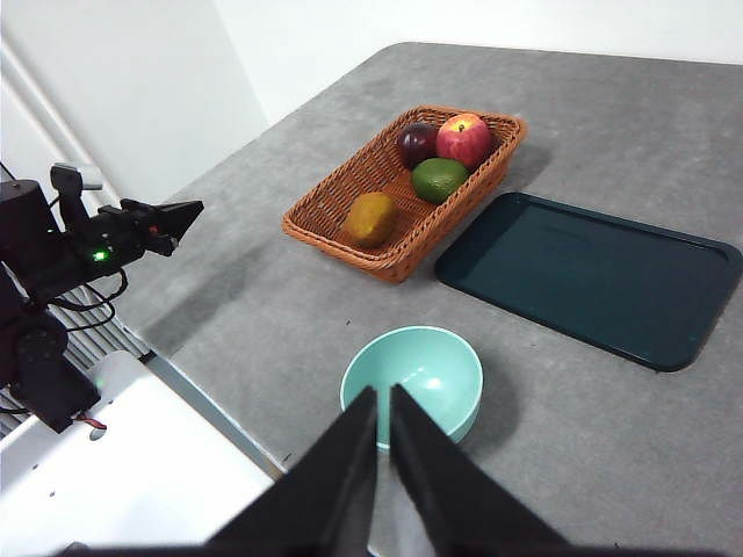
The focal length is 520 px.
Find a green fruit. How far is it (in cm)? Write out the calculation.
Location: (439, 179)
Opposite edges: (418, 196), (454, 160)
Apparent size = √((454 − 418)² + (196 − 160)²) = 51 px
Physical size ≈ 6.2 cm
Depth = focal length × physical size ÷ apparent size = 520 × 6.2 ÷ 51 = 63.2 cm
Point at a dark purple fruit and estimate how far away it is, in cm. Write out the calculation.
Location: (418, 143)
Opposite edges: (397, 143), (434, 147)
Apparent size = √((434 − 397)² + (147 − 143)²) = 37 px
Physical size ≈ 5.1 cm
Depth = focal length × physical size ÷ apparent size = 520 × 5.1 ÷ 37 = 71.7 cm
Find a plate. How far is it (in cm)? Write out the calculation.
Location: (591, 272)
Opposite edges: (474, 220), (719, 318)
Apparent size = √((719 − 474)² + (318 − 220)²) = 264 px
Physical size ≈ 27.0 cm
Depth = focal length × physical size ÷ apparent size = 520 × 27.0 ÷ 264 = 53.2 cm
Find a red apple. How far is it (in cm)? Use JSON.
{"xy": [462, 138], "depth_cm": 63.7}
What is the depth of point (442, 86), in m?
0.907
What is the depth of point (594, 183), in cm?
62.4
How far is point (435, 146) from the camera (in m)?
0.671
